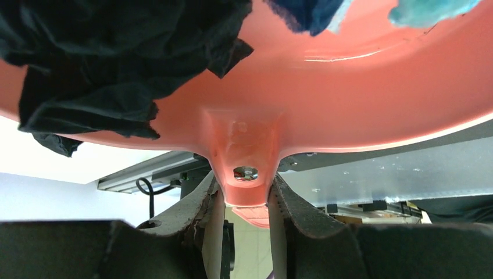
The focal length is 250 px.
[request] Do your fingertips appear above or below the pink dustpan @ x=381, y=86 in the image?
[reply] below
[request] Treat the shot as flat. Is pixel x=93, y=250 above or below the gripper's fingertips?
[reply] below
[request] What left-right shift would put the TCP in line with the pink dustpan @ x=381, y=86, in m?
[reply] right by 0.050
